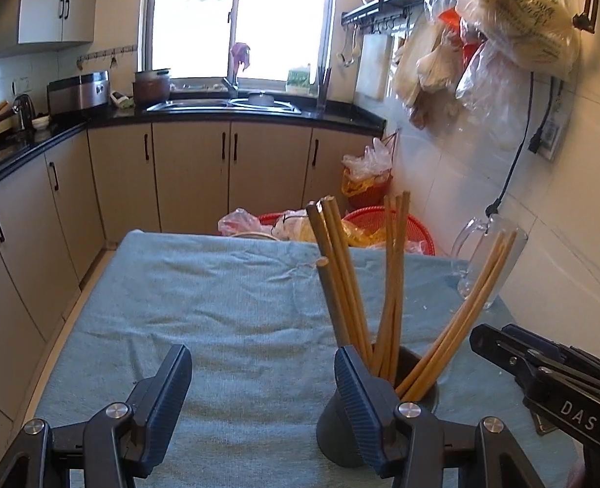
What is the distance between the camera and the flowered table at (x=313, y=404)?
This photo doesn't show any flowered table.
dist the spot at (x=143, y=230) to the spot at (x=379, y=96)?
My estimate is 1.424 m.
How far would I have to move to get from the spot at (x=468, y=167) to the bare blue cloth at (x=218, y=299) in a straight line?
It comes to 0.772 m.
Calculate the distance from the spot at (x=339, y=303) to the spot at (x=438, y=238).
Approximately 0.839 m.
